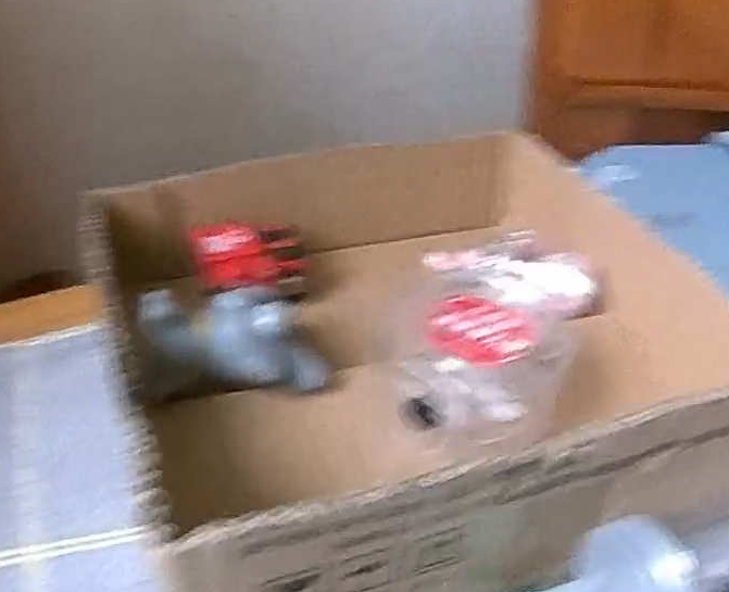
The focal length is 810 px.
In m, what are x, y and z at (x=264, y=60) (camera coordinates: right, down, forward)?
(-0.109, -0.285, 0.942)

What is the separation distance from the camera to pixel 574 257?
1.354ft

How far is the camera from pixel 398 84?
1011mm

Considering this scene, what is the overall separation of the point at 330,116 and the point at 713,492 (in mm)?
789

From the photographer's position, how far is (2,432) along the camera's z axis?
0.345 meters

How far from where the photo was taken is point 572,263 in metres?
0.411

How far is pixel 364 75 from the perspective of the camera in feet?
3.248

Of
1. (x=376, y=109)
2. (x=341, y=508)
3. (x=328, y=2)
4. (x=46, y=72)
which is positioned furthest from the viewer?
(x=376, y=109)

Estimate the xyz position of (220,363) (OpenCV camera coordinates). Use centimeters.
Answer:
(-6.0, 2.8, 33.4)

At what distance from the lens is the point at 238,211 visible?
436 mm

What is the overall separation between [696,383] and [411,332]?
138mm

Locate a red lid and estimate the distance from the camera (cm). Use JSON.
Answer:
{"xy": [487, 355], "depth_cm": 31.7}

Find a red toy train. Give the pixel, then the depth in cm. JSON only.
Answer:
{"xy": [248, 255], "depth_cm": 40.5}

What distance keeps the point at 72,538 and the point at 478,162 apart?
312 mm

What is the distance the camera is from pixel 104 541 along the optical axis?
298 millimetres

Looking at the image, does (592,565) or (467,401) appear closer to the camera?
(592,565)

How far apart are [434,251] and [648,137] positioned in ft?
1.837

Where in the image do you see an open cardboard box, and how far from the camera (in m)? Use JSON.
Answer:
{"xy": [481, 562], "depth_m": 0.260}

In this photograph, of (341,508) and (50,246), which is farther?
(50,246)

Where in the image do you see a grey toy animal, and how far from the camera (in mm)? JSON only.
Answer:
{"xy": [231, 344], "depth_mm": 331}

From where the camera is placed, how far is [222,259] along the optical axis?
0.402m
